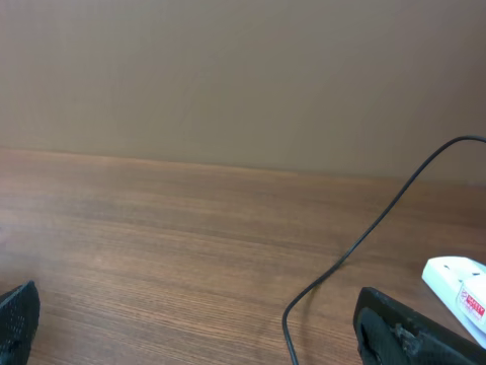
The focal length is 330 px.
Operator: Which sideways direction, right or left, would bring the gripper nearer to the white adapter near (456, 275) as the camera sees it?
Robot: Right
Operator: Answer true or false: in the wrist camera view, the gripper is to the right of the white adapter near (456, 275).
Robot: False
